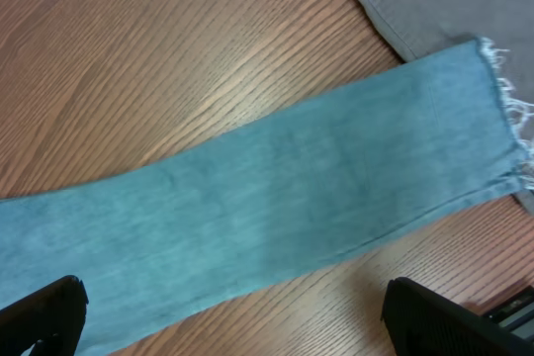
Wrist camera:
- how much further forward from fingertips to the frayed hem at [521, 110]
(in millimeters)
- 218 mm
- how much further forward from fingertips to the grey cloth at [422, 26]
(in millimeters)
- 252 mm
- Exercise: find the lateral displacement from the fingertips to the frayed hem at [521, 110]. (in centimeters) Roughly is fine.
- 26 cm to the right
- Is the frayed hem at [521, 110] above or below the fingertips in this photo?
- above
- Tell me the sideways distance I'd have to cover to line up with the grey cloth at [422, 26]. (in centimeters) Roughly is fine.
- 17 cm to the right
